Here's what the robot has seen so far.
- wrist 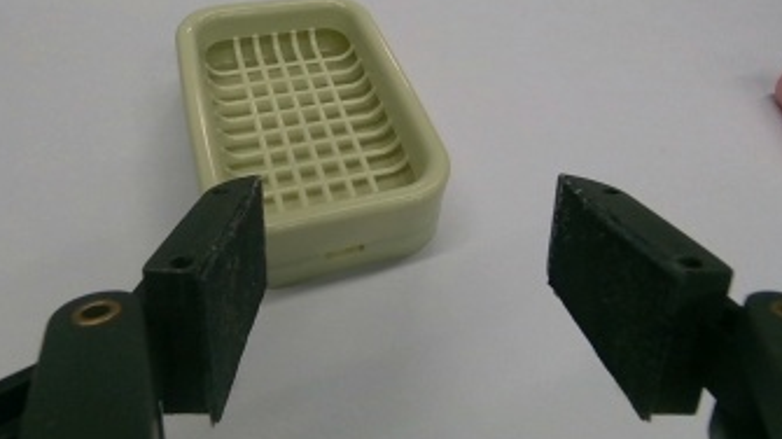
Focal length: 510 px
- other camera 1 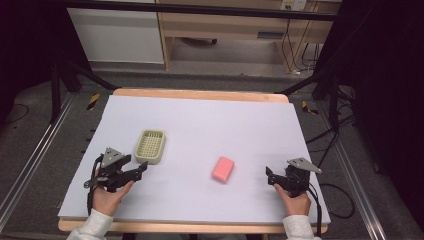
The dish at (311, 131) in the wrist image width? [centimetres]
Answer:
approximately 8.4 cm
